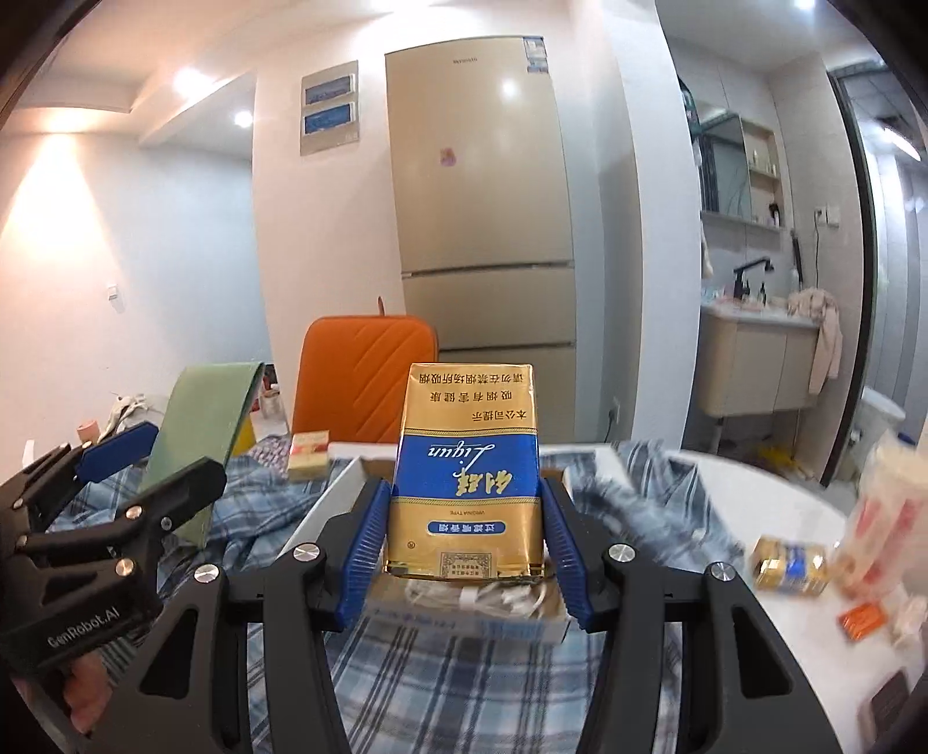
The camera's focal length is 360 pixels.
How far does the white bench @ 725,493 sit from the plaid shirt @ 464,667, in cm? 34.7 centimeters
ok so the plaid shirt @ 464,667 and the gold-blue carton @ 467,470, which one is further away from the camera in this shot The plaid shirt
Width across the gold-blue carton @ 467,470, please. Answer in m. 0.050 meters
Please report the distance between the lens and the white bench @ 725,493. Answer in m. 0.328 meters
